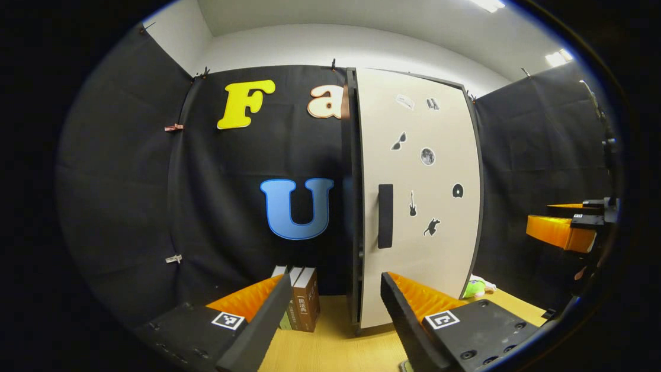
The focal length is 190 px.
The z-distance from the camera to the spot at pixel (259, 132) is eighty centimetres.
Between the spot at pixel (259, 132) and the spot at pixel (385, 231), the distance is seventy-three centimetres.
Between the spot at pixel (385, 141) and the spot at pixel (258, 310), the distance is forty-one centimetres.
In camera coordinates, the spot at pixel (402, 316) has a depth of eight centimetres.
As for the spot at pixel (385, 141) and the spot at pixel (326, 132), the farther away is the spot at pixel (326, 132).
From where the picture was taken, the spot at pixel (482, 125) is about ninety-two centimetres away.
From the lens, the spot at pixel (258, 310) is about eight centimetres away.
